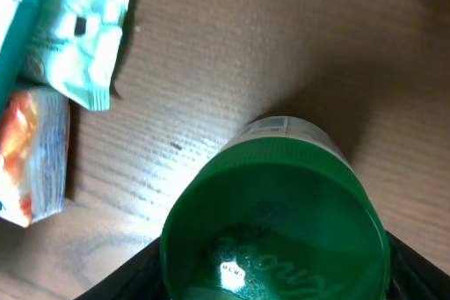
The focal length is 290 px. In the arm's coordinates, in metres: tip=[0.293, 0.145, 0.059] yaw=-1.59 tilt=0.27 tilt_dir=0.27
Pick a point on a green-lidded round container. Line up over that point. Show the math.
Green-lidded round container: pixel (275, 248)
Going straight down, the gripper lands at: (267, 259)
Gap right in the image ≈ 0.004 m
Gap up in the image ≈ 0.012 m
Image right, in the arm's axes = (cos(yaw), sin(yaw)) = (cos(-1.59), sin(-1.59)) = (-0.019, -1.000)
Image up, in the arm's axes = (-sin(yaw), cos(yaw)) = (1.000, -0.019)
Move = gap right × image right + gap up × image up = 0.004 × (-0.019, -1.000) + 0.012 × (1.000, -0.019) = (0.012, -0.004) m
New position = tip + move = (0.293, 0.145) + (0.012, -0.004) = (0.305, 0.141) m
Length of the move = √(0.012² + (-0.004)²) = 0.013 m
Already lined up (within 0.02 m)? 0.013 < 0.02, so yes
